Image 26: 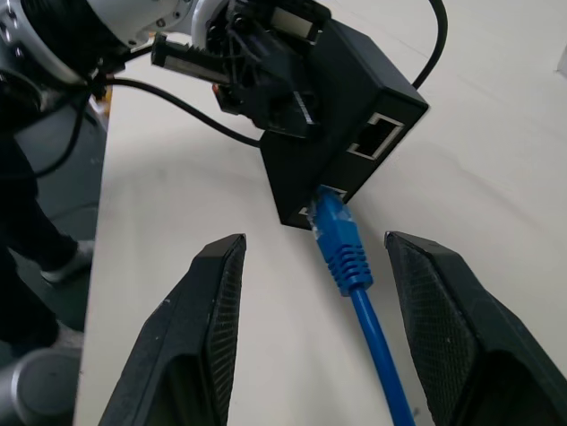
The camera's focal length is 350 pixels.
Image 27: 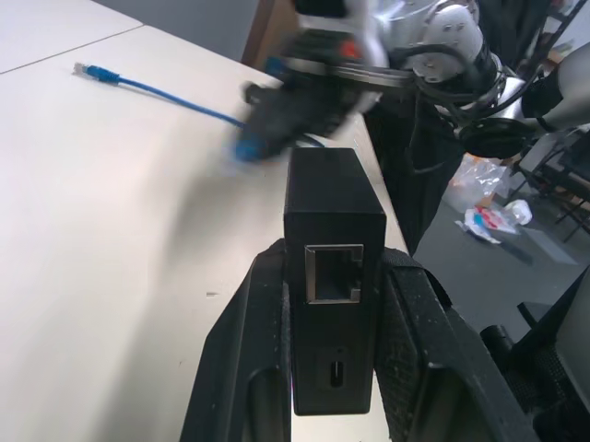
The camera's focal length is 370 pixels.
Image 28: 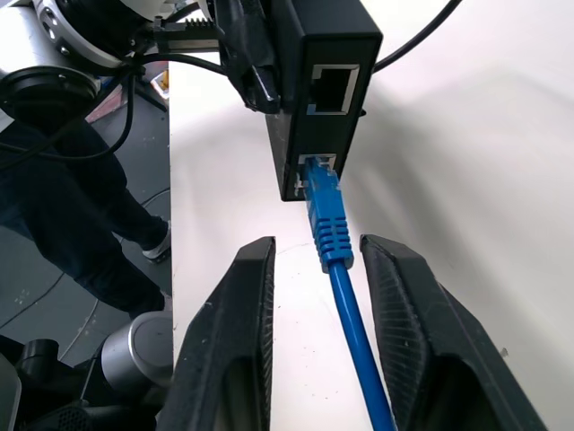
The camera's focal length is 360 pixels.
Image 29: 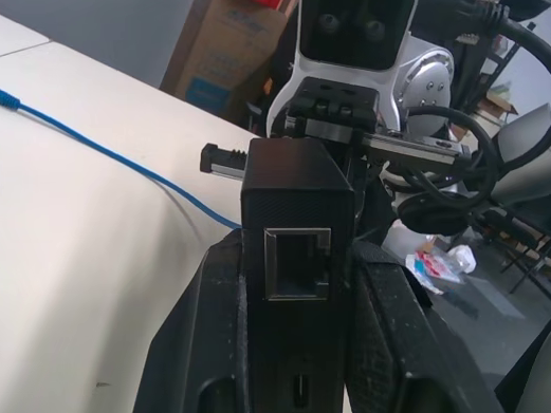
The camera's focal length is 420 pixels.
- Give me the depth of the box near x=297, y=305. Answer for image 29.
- Around 7.9cm
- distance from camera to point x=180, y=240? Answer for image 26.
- Around 25.4cm
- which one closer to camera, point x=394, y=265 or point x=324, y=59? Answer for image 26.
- Point x=394, y=265
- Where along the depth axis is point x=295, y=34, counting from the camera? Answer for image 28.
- Around 9.3cm
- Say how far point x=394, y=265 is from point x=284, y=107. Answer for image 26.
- Around 6.9cm
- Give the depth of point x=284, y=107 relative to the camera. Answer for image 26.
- Around 13.1cm
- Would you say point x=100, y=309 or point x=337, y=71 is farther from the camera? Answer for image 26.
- Point x=100, y=309
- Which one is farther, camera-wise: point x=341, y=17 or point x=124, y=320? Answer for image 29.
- Point x=124, y=320
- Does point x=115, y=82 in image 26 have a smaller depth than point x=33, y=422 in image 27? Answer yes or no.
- No
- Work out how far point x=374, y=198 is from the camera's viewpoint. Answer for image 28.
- Around 22.3cm
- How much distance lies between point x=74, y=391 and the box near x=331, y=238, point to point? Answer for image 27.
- Around 14.4cm
